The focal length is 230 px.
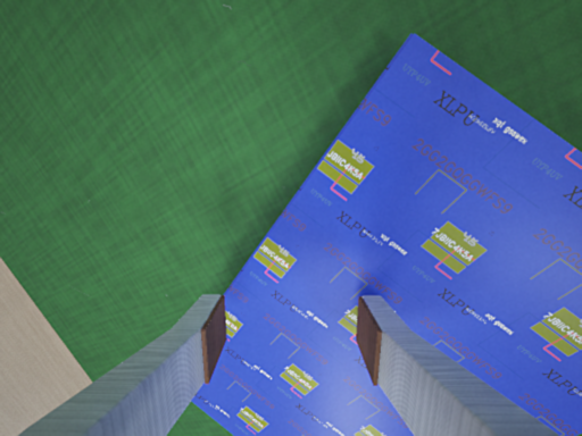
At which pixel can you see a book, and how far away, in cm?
(422, 241), 9.2 cm

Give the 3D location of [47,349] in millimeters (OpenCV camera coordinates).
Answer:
(-1708, 920, 1585)

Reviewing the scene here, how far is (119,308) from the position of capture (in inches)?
6.65

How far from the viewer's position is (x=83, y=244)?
0.160m

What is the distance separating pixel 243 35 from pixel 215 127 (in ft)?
0.134

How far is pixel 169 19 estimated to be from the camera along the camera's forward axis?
10.3 cm

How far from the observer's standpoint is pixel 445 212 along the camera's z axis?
3.45 inches

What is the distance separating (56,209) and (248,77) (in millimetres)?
164

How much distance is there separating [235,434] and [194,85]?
0.221 m

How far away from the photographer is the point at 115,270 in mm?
159

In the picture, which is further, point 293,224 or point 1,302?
point 1,302

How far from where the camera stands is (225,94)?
0.350 ft

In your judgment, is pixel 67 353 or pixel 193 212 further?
pixel 67 353

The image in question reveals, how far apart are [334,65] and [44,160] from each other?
18.7 centimetres

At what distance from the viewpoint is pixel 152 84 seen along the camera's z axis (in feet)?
0.374

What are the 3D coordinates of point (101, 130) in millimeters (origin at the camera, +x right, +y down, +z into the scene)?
(-108, -50, 129)

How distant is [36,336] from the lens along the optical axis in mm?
1573

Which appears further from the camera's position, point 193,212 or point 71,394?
point 71,394
